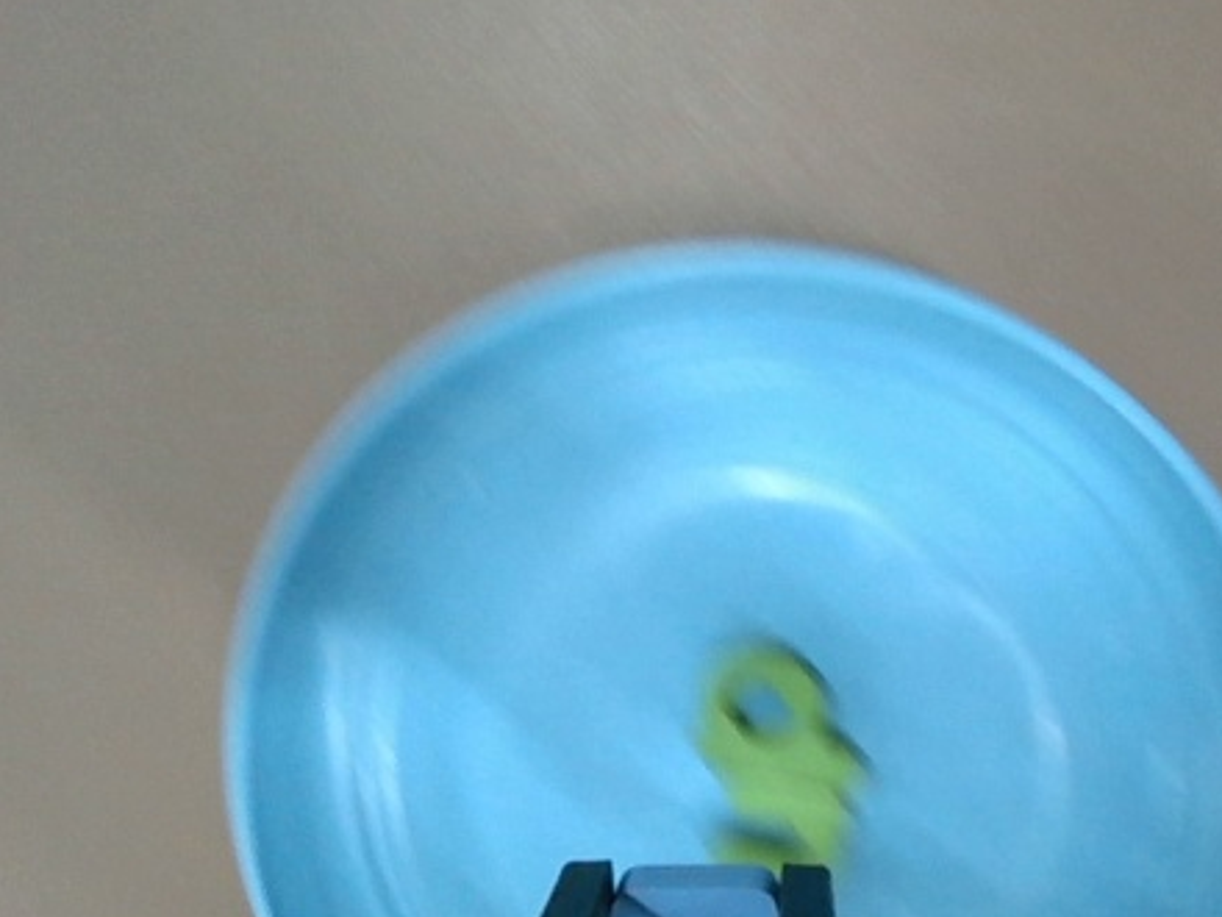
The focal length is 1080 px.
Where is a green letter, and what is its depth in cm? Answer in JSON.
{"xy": [781, 748], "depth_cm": 20.8}
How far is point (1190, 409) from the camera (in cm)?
19.7
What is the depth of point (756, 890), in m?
0.15
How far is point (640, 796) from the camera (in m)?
0.22
